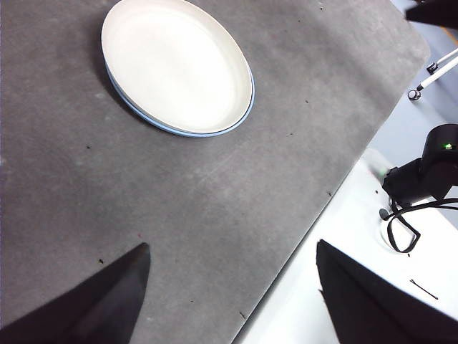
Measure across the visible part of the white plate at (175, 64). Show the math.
Physical size ≈ 20.1 cm
Edges: (106, 68), (250, 68)
Apparent size = 250 − 106 = 144 px
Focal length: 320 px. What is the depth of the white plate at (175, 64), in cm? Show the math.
Depth = focal length × physical size ÷ apparent size = 320 × 20.1 ÷ 144 = 44.7 cm
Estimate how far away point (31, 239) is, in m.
0.298
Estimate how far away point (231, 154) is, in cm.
43.2
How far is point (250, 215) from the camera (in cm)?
40.7
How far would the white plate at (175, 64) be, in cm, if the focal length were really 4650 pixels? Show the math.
Depth = focal length × physical size ÷ apparent size = 4650 × 20.1 ÷ 144 = 649.1 cm
